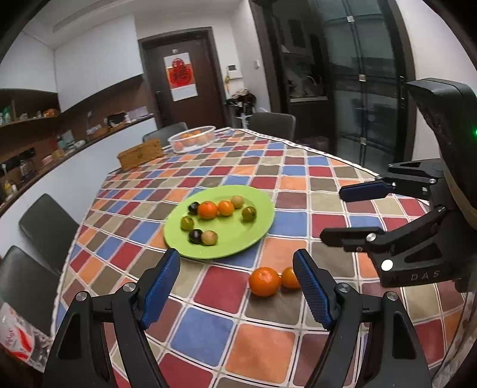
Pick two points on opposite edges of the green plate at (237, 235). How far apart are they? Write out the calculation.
Actual size ≈ 21.4 cm
Opposite edges: (165, 240), (272, 204)
Size in the image = sqrt((272 - 165)^2 + (240 - 204)^2) = 113 px
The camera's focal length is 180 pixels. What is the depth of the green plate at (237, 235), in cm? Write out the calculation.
Distance from the camera = focal length * actual size / size in the image = 180 * 21.4 / 113 = 34.1 cm
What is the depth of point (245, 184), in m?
0.476
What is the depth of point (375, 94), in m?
0.828
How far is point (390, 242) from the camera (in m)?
0.083
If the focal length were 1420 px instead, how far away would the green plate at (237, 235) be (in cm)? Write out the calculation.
Distance from the camera = focal length * actual size / size in the image = 1420 * 21.4 / 113 = 268.9 cm
